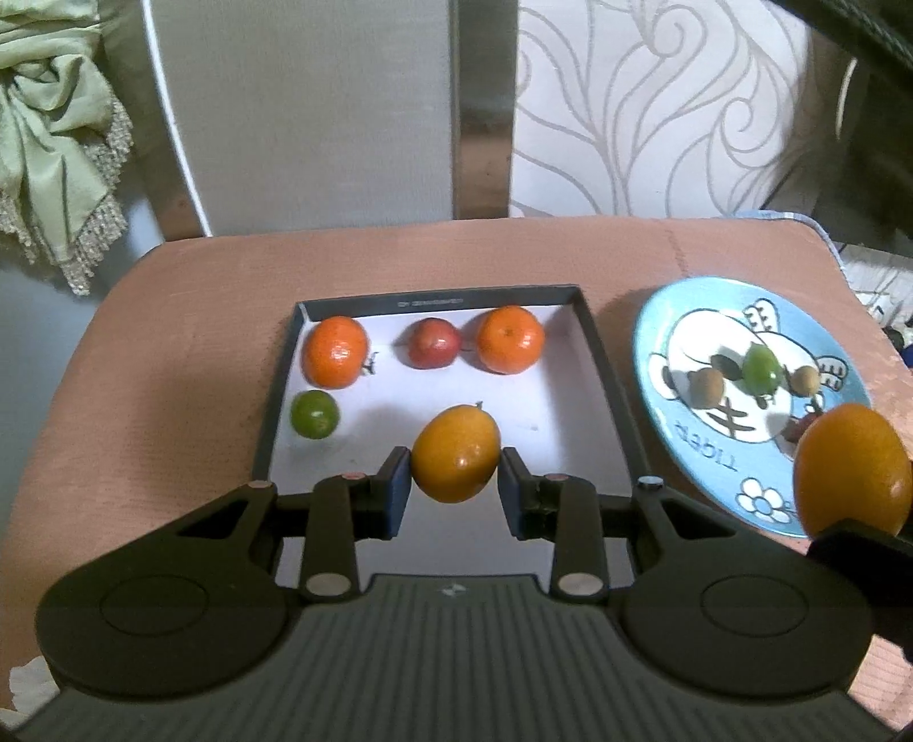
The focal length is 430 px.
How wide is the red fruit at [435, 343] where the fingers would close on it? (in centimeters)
Around 3.1 cm, I'd say.

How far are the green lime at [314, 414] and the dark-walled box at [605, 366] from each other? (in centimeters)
That's roughly 15.7 cm.

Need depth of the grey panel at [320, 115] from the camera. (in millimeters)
Depth: 338 mm.

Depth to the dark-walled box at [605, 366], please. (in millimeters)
217 mm, roughly.

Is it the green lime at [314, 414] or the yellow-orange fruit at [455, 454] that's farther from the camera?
The green lime is farther.

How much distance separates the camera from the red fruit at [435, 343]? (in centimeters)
Approximately 24.2 cm.

